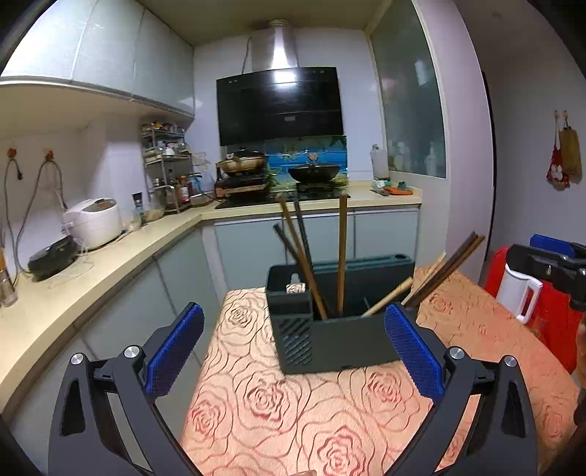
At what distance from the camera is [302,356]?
0.991 feet

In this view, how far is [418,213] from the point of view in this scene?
3.627 ft

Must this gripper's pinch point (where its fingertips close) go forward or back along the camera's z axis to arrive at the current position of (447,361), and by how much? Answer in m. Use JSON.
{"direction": "back", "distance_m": 0.070}

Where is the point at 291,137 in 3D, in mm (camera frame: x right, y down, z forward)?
(-5, -709, 1397)

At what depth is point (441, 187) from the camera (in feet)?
2.84

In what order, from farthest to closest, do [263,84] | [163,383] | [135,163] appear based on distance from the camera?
[263,84] > [135,163] > [163,383]

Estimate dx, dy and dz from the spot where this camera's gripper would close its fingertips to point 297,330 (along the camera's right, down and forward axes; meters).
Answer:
(0.007, 0.080, 0.151)

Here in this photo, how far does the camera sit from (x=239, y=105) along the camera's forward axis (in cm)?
131.2

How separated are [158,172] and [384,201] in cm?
136.8

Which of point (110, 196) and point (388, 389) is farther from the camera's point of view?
point (110, 196)

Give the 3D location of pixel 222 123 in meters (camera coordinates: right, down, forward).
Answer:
(-0.481, -0.827, 1.356)

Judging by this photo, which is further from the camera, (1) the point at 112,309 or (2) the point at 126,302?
(2) the point at 126,302

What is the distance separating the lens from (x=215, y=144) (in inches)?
59.95

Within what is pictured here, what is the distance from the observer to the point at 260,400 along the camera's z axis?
0.896 feet

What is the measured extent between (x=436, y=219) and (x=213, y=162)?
152.8cm

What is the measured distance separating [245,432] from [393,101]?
1.70 m

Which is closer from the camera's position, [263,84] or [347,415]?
[347,415]

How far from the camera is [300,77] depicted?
1.24 m

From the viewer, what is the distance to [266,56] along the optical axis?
121.1 centimetres

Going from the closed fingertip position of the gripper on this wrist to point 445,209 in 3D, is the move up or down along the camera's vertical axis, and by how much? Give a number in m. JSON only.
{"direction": "up", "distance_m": 0.189}

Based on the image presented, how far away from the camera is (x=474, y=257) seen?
887 mm

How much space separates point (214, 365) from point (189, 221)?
0.81m

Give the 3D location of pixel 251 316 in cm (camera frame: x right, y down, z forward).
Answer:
(-9.1, 16.3, 47.7)

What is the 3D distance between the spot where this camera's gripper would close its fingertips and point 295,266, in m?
0.20

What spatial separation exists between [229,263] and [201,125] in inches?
43.19

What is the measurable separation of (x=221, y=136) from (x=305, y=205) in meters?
0.83

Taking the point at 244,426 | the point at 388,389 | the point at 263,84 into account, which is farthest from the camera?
the point at 263,84
